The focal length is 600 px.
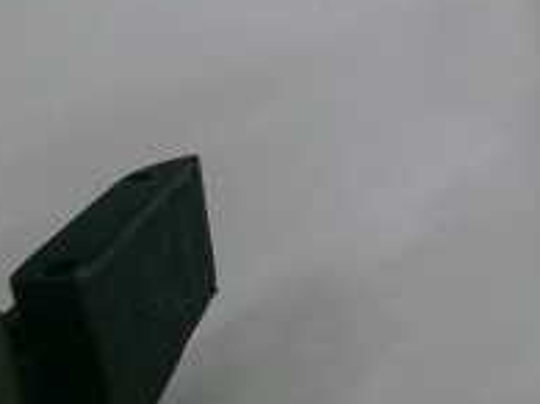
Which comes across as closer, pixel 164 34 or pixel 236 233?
pixel 236 233

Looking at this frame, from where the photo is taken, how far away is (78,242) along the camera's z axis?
0.260 feet

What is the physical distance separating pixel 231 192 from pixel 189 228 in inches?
2.11

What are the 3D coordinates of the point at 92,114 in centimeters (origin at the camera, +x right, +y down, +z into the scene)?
(-4.2, -2.1, 15.9)

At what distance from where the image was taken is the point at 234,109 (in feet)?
0.536

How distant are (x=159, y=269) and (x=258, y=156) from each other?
0.239 feet

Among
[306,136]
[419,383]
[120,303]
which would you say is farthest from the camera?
[306,136]

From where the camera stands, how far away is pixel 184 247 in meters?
0.095

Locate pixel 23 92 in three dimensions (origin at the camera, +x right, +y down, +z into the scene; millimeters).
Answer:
(-58, -27, 161)

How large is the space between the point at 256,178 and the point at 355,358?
51mm

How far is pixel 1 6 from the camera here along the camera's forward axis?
0.573 feet

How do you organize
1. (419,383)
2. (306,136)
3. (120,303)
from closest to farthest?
(120,303)
(419,383)
(306,136)

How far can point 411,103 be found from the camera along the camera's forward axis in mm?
169

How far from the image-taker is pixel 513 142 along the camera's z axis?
16.5 centimetres

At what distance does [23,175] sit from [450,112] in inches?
4.33

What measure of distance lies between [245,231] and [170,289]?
5.5 cm

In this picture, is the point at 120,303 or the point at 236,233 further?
the point at 236,233

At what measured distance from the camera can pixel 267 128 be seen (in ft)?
0.528

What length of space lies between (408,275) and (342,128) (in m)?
0.045

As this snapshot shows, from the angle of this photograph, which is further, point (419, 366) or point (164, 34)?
point (164, 34)

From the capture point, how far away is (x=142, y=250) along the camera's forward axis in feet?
0.272

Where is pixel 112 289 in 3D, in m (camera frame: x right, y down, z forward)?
(-0.018, 0.010, 0.076)

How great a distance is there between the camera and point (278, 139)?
0.159 meters
